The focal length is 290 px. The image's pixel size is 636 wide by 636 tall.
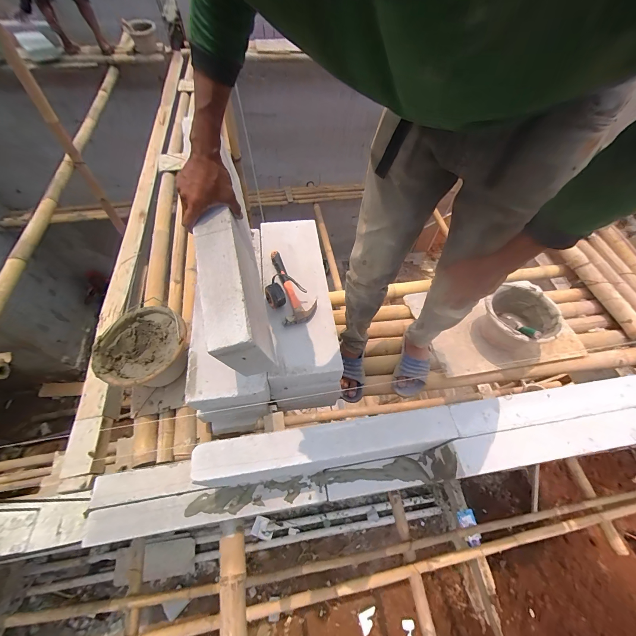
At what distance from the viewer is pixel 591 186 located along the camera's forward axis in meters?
0.37

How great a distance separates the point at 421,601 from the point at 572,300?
84.48 inches

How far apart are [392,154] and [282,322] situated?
48.4 centimetres

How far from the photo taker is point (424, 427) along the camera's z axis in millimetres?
679

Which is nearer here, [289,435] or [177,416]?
[289,435]

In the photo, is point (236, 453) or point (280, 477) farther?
point (280, 477)

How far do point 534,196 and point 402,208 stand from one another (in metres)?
0.21

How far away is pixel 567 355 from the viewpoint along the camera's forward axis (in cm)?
112.7

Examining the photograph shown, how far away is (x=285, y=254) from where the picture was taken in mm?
972

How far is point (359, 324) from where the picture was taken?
0.90m

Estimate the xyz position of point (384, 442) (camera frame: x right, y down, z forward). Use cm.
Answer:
(15.0, 28.2, 66.0)

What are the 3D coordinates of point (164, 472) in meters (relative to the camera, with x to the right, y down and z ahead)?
(-0.408, 0.410, 0.771)

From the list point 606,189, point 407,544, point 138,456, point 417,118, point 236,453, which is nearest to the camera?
point 417,118

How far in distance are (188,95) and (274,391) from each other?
2.18 metres

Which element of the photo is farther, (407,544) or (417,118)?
(407,544)

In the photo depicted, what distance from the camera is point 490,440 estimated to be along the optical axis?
66.8 centimetres

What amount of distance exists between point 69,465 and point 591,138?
1551 millimetres

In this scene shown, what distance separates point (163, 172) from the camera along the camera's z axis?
1.52m

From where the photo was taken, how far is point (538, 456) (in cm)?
66.2

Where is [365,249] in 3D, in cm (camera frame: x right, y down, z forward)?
(10.5, -15.0, 63.9)

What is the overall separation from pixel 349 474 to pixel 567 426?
540 mm

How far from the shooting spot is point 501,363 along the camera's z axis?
3.625 feet

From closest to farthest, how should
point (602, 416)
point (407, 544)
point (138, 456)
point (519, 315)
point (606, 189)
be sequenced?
point (606, 189), point (602, 416), point (138, 456), point (519, 315), point (407, 544)
